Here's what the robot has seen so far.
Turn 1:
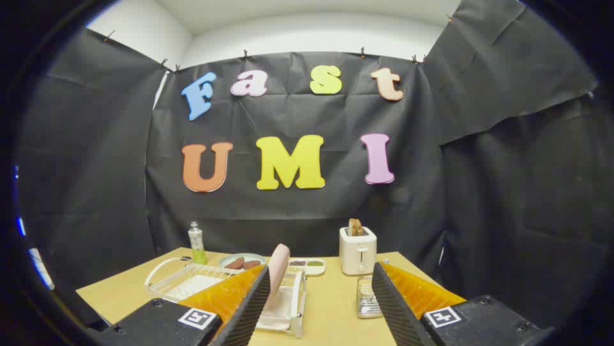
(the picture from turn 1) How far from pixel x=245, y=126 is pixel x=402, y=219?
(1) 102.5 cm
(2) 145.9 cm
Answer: (1)
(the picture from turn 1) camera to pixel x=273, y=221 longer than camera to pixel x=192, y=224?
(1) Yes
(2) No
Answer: (1)
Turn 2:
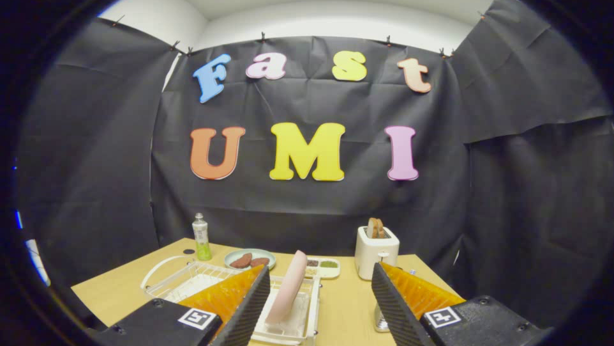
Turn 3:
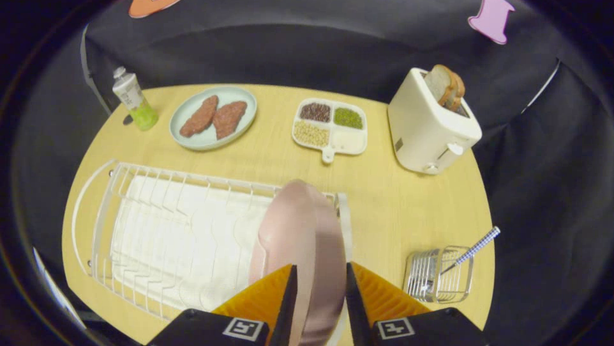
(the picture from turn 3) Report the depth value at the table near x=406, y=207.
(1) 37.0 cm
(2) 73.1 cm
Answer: (1)
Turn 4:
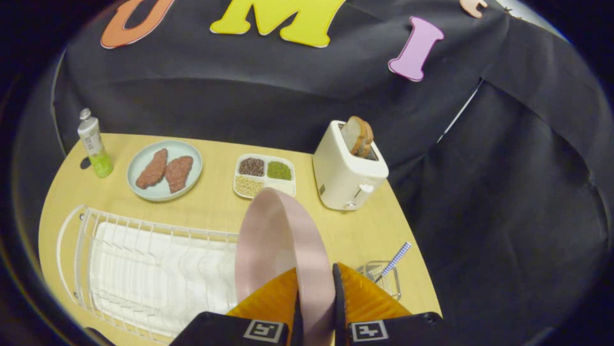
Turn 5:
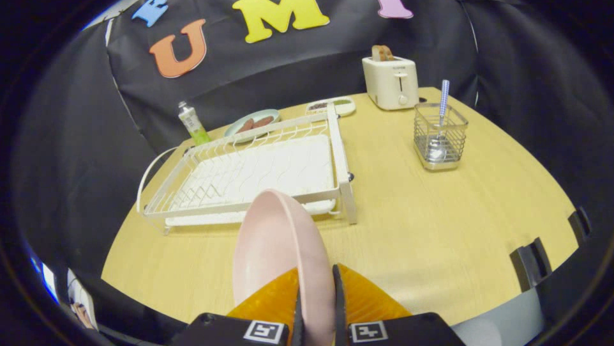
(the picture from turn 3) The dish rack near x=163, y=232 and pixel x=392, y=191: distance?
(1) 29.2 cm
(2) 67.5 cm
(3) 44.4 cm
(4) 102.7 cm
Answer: (3)
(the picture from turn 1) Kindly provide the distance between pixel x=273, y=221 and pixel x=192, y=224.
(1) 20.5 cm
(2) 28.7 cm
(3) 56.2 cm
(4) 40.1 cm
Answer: (4)
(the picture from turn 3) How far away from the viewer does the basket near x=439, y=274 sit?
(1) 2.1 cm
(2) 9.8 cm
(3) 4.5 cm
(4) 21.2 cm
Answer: (4)
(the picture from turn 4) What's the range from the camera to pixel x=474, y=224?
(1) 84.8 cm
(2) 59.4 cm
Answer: (2)
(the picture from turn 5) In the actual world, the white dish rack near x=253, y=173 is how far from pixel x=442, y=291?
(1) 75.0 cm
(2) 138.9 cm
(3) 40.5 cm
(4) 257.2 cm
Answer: (3)
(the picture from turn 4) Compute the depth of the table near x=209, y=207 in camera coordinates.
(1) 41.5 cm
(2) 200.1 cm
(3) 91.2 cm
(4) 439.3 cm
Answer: (1)
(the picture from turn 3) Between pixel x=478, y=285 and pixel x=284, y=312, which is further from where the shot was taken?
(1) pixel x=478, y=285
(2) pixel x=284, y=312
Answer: (1)
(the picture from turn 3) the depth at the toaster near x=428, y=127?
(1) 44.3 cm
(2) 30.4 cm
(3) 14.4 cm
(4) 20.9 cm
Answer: (2)
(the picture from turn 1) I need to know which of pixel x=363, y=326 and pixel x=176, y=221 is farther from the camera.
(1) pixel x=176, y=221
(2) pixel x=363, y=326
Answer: (1)
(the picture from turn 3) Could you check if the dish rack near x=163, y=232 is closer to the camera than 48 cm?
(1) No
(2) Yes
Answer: (2)
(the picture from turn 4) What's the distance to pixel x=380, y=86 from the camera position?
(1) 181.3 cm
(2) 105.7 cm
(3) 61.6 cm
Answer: (3)
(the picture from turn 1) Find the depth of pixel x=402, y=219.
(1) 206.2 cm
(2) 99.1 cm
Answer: (2)
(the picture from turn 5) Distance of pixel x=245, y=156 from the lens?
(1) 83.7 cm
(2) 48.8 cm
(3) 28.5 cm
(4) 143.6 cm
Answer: (2)
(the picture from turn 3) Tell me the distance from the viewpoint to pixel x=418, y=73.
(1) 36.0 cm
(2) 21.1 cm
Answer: (1)
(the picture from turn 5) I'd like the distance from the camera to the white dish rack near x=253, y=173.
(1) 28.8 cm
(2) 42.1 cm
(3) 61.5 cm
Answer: (2)
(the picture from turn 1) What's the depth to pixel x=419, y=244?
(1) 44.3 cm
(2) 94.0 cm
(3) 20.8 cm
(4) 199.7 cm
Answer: (2)
